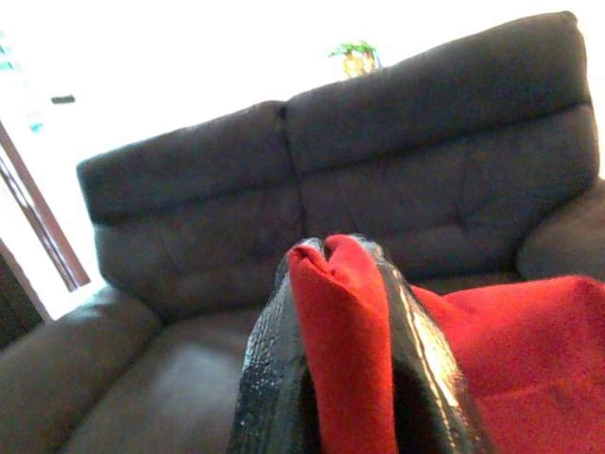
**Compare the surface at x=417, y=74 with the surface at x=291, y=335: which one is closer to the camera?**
the surface at x=291, y=335

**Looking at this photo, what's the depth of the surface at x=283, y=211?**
38.7 in

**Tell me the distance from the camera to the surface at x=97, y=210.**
44.2 in

